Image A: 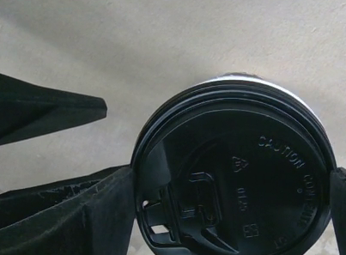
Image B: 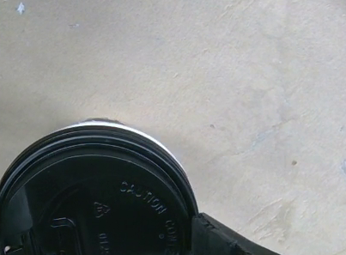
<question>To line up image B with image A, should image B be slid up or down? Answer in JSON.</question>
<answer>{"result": "up"}</answer>
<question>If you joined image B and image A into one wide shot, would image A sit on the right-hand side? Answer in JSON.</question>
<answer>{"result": "no"}</answer>
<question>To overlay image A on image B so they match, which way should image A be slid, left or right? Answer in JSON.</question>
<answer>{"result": "left"}</answer>
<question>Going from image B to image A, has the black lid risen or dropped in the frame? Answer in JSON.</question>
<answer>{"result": "risen"}</answer>
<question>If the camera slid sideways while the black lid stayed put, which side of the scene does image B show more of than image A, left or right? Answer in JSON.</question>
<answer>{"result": "right"}</answer>
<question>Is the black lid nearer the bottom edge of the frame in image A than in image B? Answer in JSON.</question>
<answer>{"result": "no"}</answer>
